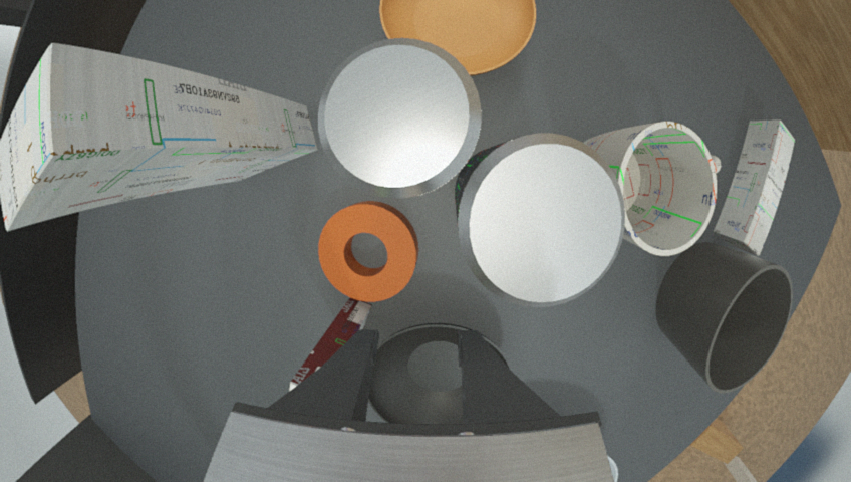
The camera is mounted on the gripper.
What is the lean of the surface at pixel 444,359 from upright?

about 90 degrees

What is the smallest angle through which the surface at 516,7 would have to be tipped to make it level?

about 40 degrees

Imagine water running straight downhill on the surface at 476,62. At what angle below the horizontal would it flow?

about 33 degrees

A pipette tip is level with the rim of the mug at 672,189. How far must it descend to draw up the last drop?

about 8 cm

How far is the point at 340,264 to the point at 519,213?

about 15 cm

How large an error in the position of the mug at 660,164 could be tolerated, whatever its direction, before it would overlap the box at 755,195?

about 8 cm

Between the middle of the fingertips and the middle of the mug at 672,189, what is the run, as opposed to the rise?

about 14 cm

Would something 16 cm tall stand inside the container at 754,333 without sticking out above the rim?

no

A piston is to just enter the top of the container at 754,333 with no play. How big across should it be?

about 10 cm

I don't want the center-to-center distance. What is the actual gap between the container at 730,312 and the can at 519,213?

about 13 cm

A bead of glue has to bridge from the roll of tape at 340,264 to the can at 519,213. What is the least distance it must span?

about 3 cm

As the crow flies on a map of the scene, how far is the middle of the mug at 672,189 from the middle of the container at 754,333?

about 15 cm

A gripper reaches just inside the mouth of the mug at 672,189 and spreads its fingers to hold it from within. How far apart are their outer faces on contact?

about 6 cm

